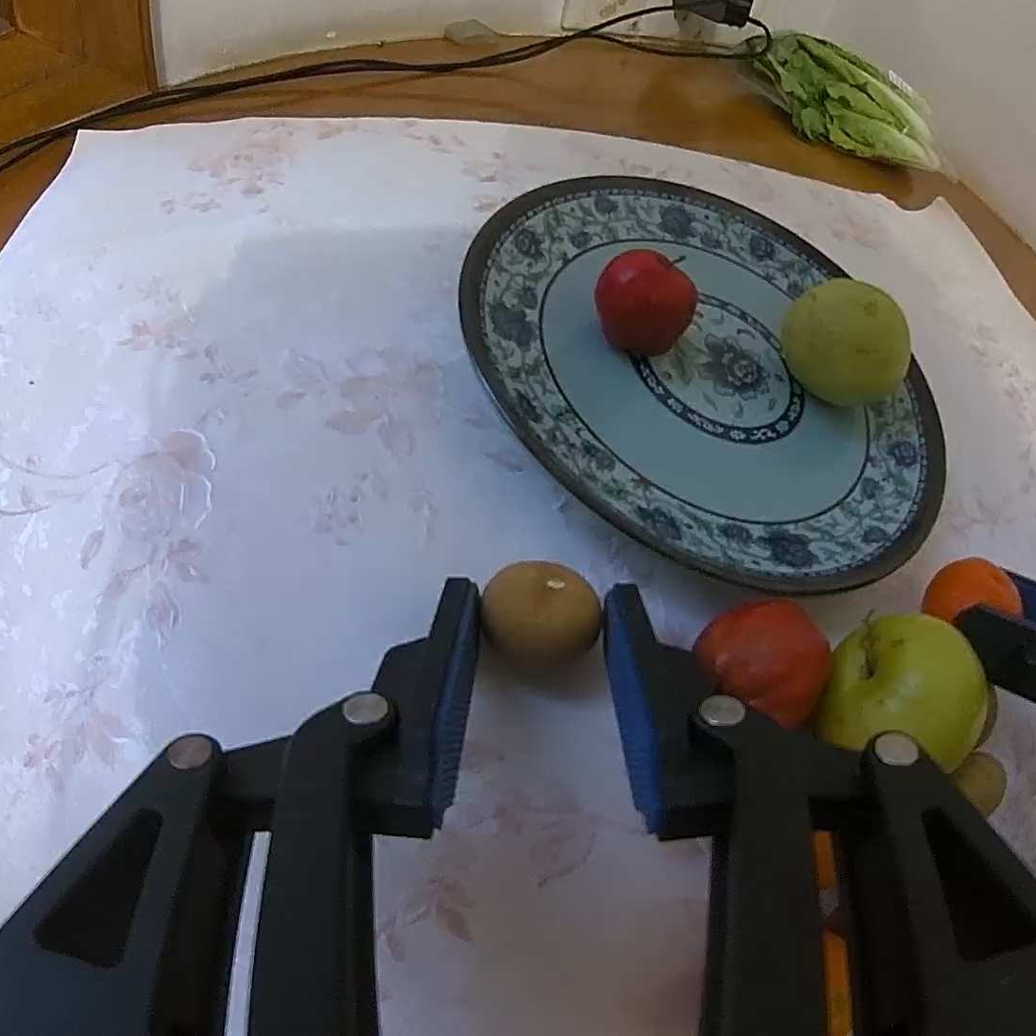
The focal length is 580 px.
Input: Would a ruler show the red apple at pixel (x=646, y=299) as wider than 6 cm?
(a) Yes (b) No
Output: (b)
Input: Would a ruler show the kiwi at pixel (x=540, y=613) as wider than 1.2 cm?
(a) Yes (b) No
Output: (a)
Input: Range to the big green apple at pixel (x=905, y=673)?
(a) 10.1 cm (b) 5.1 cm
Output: (a)
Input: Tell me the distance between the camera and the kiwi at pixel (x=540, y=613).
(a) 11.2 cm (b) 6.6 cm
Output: (a)
